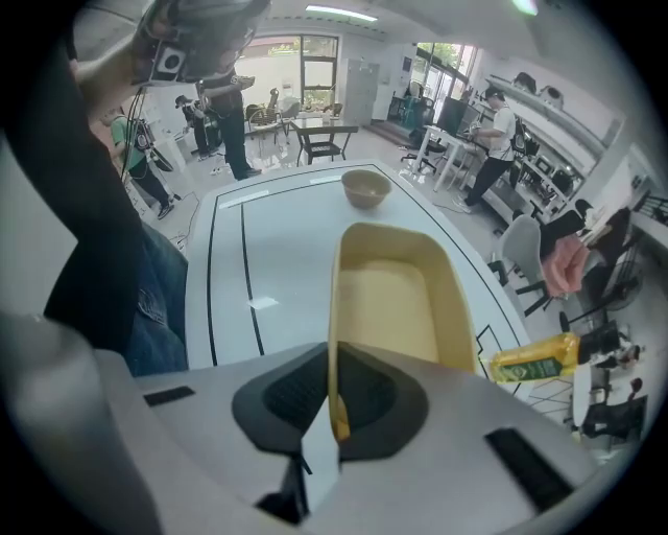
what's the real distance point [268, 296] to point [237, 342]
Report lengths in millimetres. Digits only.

82

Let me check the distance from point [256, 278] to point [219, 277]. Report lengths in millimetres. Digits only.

71

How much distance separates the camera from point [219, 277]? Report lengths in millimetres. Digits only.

240

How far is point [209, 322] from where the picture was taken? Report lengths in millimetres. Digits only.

199

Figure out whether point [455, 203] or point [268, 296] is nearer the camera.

point [268, 296]

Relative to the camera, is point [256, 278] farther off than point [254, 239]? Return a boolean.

False

